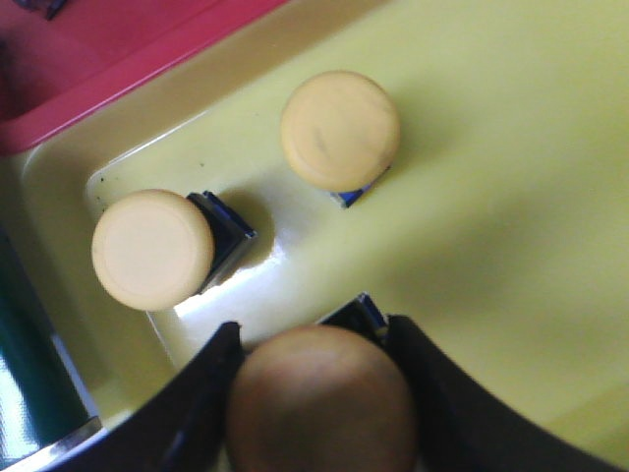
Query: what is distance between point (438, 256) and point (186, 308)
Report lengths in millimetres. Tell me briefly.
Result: The 3D distance between point (438, 256) and point (186, 308) comes to 123 mm.
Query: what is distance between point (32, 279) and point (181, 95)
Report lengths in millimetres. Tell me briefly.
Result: The 3D distance between point (32, 279) and point (181, 95) comes to 100 mm.
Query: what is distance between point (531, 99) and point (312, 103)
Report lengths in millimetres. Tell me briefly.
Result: The 3D distance between point (531, 99) and point (312, 103) comes to 125 mm.
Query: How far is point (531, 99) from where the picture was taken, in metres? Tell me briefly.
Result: Measured from the camera, point (531, 99) is 0.226 m away.
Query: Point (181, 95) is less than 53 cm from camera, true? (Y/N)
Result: Y
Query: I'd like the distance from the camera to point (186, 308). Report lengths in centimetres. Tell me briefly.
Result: The distance from the camera to point (186, 308) is 23.4 cm.
